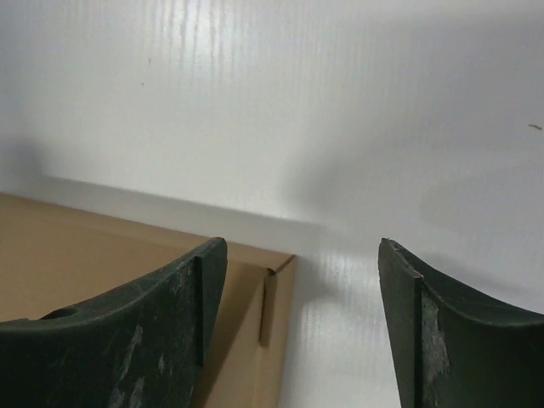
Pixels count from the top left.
- the box at (x=51, y=246) forward separation from the gripper tips along the gripper's pointing direction: 1.6 cm.
- left or right from the jaws to the box at (x=51, y=246): Left.
